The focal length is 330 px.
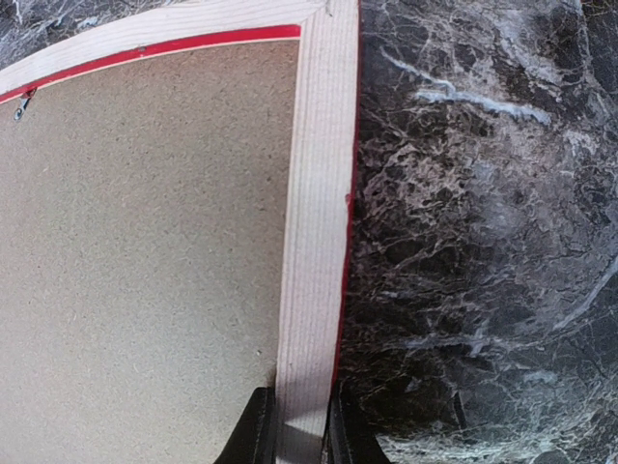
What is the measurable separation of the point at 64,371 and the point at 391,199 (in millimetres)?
163

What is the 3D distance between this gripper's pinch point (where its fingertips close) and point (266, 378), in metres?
0.01

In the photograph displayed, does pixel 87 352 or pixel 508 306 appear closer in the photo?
pixel 508 306

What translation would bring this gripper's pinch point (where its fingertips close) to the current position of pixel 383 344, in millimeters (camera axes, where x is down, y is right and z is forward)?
(-16, 26, 5)

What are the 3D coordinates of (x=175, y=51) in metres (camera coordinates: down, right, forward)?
(-0.066, -0.046, 0.103)

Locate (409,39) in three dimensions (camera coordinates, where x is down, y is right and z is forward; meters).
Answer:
(-0.063, 0.036, 0.091)

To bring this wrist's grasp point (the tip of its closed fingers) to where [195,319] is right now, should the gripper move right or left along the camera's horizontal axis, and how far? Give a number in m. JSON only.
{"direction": "left", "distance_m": 0.036}

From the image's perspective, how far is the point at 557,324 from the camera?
0.09 metres

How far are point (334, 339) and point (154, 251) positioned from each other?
67 mm

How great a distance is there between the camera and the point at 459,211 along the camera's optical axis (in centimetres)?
9.2

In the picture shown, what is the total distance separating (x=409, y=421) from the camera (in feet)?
0.32

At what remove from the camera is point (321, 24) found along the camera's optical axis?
8.8 centimetres

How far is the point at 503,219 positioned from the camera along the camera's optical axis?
8.9 centimetres

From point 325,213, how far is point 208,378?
2.79 inches

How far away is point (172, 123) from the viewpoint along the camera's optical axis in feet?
0.34

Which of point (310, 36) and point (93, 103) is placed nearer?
point (310, 36)

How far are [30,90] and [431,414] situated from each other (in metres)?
0.23

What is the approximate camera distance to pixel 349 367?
102mm

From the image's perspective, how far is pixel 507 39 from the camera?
0.274 ft

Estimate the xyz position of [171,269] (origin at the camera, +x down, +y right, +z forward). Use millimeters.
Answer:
(12, -44, 107)

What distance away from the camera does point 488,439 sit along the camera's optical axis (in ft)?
0.30

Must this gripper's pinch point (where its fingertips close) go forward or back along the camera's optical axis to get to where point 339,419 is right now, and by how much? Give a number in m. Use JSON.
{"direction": "back", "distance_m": 0.018}

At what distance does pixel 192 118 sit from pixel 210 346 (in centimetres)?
7.7

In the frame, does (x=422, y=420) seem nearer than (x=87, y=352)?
Yes

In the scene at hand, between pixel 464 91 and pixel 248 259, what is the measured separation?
8.7 cm
